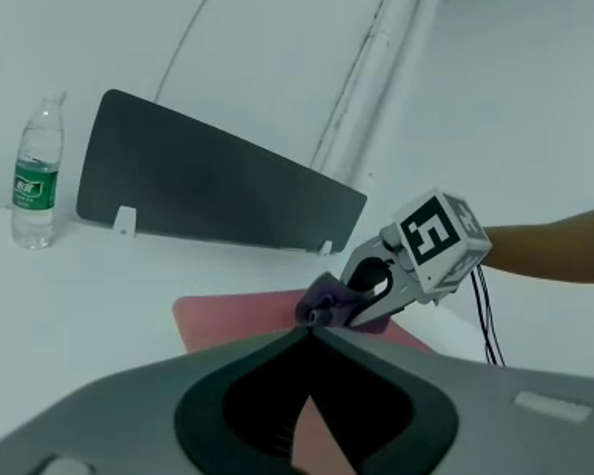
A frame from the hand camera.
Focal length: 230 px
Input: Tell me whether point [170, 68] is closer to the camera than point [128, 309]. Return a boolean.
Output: false
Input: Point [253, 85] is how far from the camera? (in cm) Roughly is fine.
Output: 54cm, roughly.
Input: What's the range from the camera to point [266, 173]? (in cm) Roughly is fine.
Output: About 54cm from the camera.
